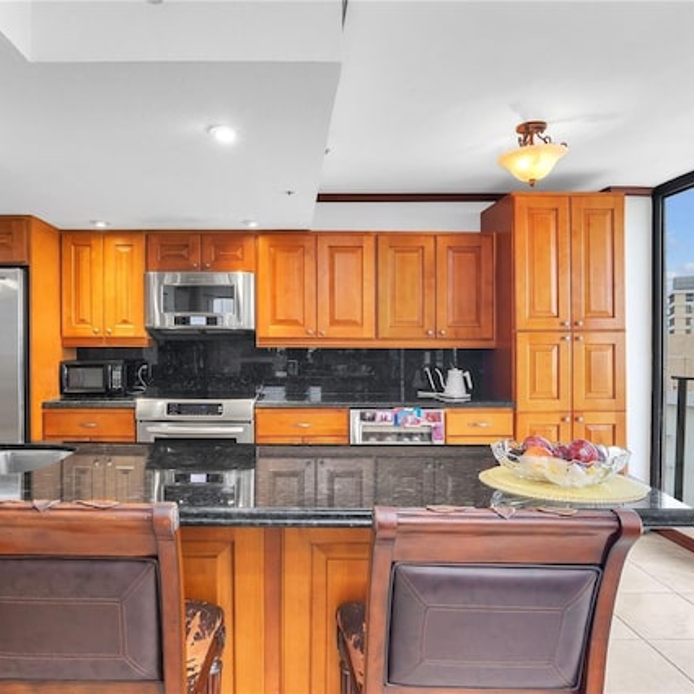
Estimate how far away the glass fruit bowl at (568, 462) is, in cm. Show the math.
Edges: (492, 455), (626, 464)
True size ≈ 33.3 cm
Apparent size = √((626 − 492)² + (464 − 455)²) = 134 px
Focal length ≈ 550 px
Distance = focal length × true size / apparent size = 550 × 33.3 / 134 = 136.7 cm
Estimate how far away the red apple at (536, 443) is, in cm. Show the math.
Edges: (522, 445), (554, 447)
True size ≈ 8.3 cm
Apparent size = √((554 − 522)² + (447 − 445)²) = 32 px
Distance = focal length × true size / apparent size = 550 × 8.3 / 32 = 142.7 cm
